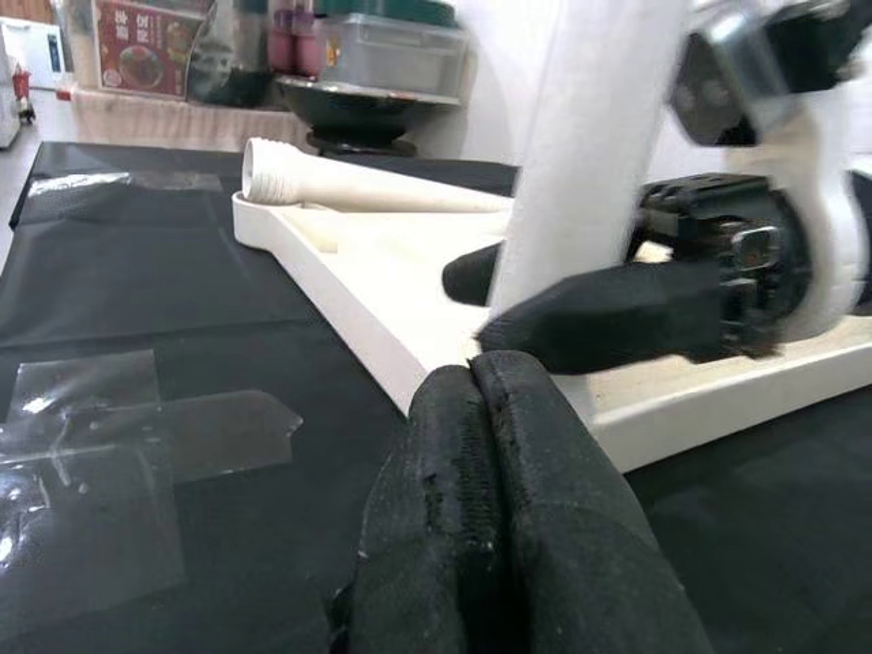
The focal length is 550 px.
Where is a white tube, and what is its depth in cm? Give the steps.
Location: (613, 60)
Endpoints: (529, 141), (645, 169)
Size in pixels = √((645 - 529)² + (169 - 141)²) = 119 px
Real size ≈ 3.3 cm
Depth = focal length · real size / size in pixels = 550 · 3.3 / 119 = 15.3 cm
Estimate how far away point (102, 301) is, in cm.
33.1
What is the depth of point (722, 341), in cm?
15.6
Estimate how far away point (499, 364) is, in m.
0.090
